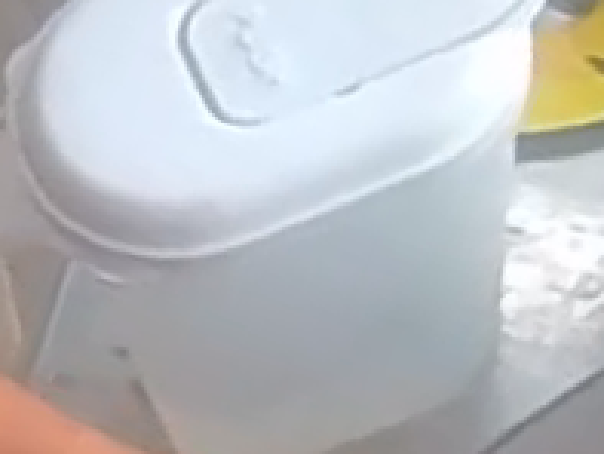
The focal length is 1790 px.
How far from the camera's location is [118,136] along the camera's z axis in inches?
18.82

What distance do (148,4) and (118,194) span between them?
6.0cm

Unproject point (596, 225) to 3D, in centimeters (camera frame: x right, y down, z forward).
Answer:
(10.9, -0.1, 66.1)

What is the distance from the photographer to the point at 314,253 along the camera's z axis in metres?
0.68

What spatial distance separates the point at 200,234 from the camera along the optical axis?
46.5 centimetres

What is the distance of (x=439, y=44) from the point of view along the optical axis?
48.1cm

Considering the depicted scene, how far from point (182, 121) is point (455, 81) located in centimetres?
7.3

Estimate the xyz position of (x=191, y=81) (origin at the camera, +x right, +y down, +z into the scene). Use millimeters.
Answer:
(-29, -39, 485)

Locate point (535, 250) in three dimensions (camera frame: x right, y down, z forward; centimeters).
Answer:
(8.6, 0.8, 66.0)

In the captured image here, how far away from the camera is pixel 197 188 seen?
46.8cm

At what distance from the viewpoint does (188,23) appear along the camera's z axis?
1.616ft

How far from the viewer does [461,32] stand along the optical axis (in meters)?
0.48

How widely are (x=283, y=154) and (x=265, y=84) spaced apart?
0.85 inches

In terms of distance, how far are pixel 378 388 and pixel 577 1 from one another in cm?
17.4

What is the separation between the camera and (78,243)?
0.47 m

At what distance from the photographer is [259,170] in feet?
1.53
